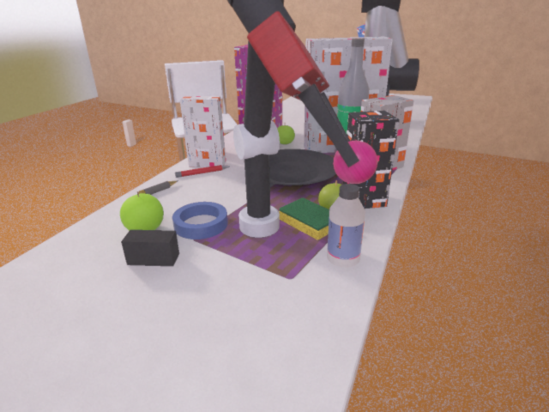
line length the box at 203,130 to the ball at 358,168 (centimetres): 66.7
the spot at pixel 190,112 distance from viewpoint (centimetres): 93.6
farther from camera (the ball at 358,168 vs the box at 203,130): box
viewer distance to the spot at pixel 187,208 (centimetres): 75.5
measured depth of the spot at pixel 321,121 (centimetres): 34.5
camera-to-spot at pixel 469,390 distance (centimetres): 135.2
